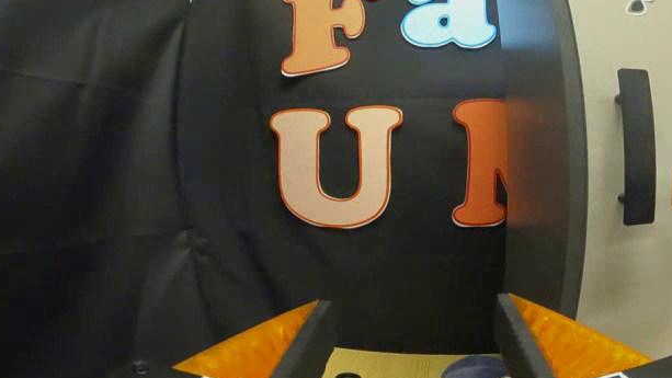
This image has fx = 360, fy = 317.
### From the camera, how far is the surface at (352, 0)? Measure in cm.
I'd estimate 75.0 centimetres.

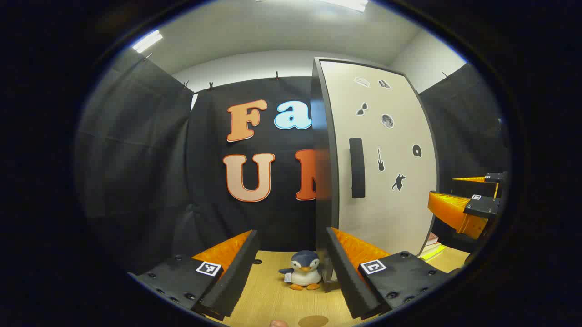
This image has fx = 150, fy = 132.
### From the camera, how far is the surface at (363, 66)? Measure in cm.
I'd estimate 33.8 centimetres.

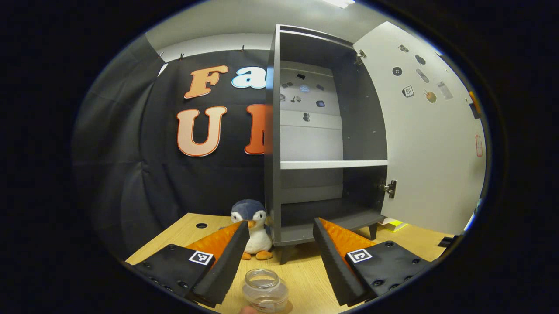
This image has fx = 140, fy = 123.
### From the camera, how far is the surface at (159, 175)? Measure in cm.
I'd estimate 57.7 centimetres.

